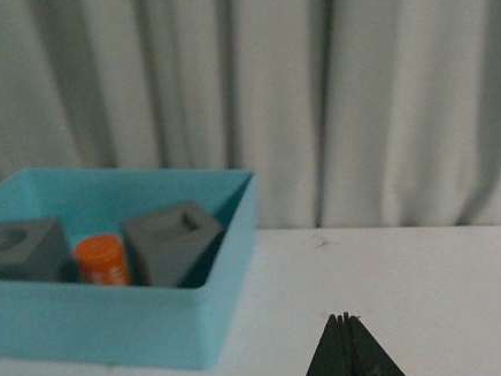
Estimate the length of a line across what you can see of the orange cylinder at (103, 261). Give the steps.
Real span ≈ 4.2 cm
Edge pixels: (79, 266), (124, 257)
Span in the image = √((124 - 79)² + (266 - 257)²) = 46 px
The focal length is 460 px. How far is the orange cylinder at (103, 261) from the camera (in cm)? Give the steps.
Distance from the camera = focal length · real span / span in the image = 460 · 4.2 / 46 = 42.0 cm
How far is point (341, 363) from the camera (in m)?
0.08
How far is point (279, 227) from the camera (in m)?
0.63
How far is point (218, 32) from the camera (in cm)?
49.6
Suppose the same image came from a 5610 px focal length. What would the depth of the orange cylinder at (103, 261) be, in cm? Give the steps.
Distance from the camera = focal length · real span / span in the image = 5610 · 4.2 / 46 = 512.2 cm
